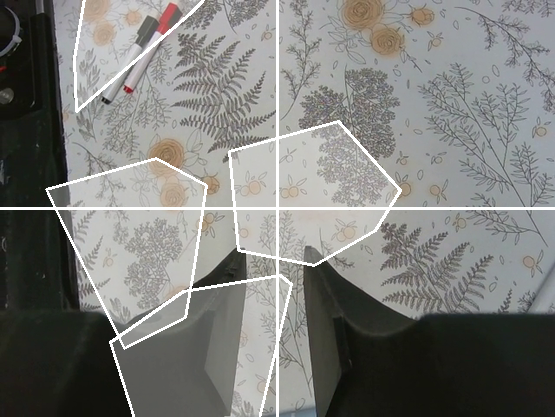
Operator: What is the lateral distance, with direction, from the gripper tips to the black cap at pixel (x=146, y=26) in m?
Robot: Left: 0.139 m.
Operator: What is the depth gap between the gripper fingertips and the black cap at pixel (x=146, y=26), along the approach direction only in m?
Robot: 0.297 m.
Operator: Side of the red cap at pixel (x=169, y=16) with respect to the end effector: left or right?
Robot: Left.
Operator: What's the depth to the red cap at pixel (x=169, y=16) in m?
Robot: 0.352 m.
